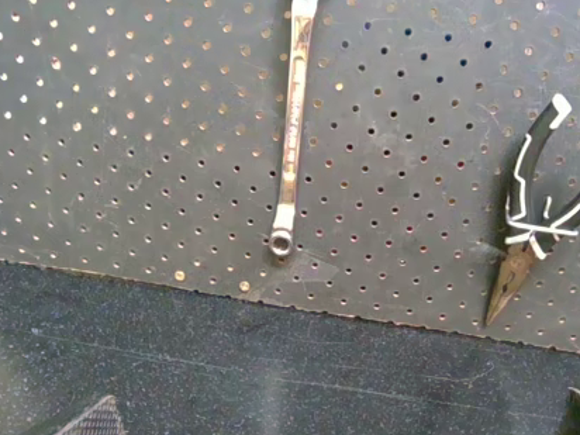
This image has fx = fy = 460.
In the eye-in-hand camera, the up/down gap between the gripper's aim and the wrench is 6.9 cm up.
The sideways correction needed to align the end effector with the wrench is 3.3 cm left.
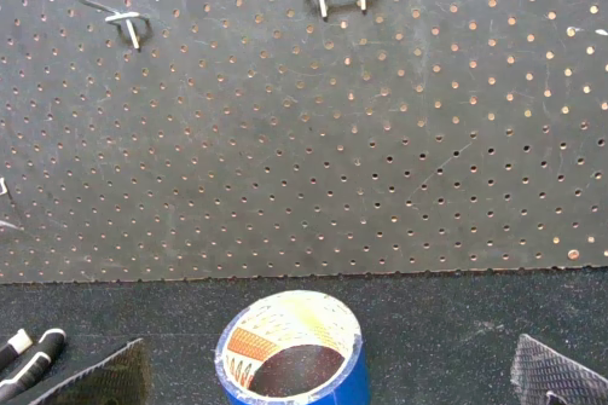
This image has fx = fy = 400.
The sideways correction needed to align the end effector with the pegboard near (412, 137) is 5.7 cm right.
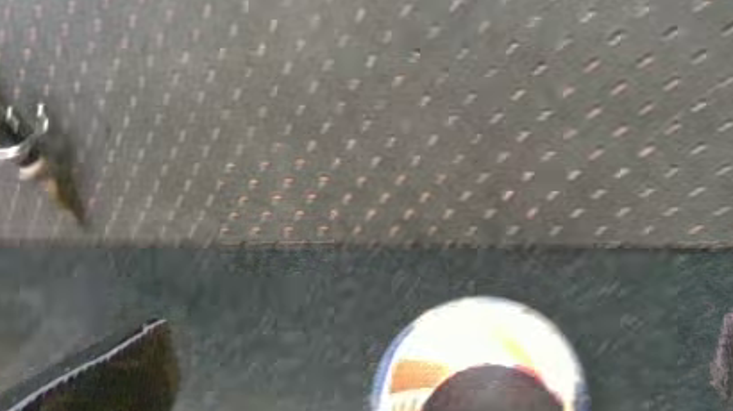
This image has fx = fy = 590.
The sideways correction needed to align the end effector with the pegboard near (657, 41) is 9.5 cm right.
